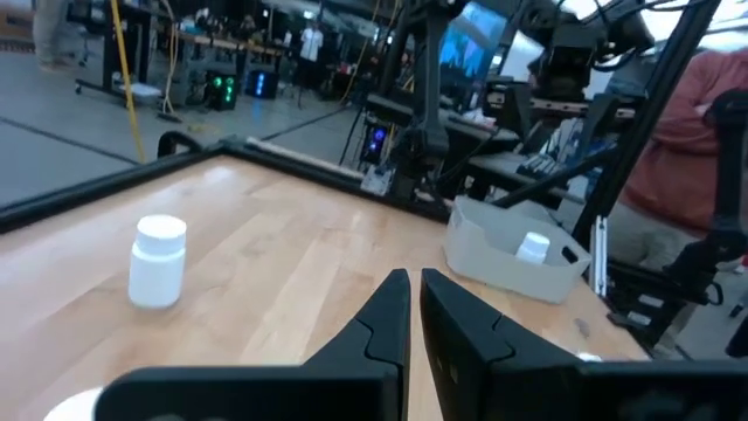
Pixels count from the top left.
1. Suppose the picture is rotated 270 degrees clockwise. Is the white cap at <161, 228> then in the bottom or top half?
Bottom
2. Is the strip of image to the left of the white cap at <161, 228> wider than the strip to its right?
No
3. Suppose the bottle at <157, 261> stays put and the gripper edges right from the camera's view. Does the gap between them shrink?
No
